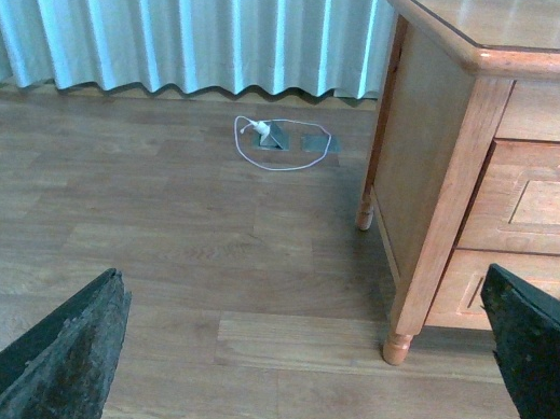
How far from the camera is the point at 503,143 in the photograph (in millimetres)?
470

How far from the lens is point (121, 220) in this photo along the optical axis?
3.348 feet

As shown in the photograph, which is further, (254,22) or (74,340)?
(254,22)

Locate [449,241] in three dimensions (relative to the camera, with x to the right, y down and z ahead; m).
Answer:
(0.211, 0.040, 0.548)

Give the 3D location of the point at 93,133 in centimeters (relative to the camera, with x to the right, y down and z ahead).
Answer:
(-63.0, -25.8, 141.2)

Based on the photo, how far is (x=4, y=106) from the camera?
1565 mm

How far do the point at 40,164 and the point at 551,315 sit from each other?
1.378 m

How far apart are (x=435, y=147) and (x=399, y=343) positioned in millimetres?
325

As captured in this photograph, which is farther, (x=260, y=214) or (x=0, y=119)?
(x=0, y=119)

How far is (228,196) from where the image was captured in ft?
3.733

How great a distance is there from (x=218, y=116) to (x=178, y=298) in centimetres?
91.2

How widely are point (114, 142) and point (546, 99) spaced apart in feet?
4.019

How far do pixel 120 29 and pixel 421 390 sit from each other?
5.091 ft

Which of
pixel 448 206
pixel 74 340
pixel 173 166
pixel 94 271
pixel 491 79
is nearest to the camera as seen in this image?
pixel 74 340

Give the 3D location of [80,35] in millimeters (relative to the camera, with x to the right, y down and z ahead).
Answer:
(-771, -675, 1601)

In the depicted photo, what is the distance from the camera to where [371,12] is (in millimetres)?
1546

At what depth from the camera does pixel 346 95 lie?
5.854ft

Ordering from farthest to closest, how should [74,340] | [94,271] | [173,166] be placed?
[173,166]
[94,271]
[74,340]

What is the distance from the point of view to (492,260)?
0.566 metres

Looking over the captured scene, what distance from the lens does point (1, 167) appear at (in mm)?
1195

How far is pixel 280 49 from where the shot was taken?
162.0 cm

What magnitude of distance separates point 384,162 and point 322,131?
0.701 metres

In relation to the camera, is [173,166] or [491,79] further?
[173,166]
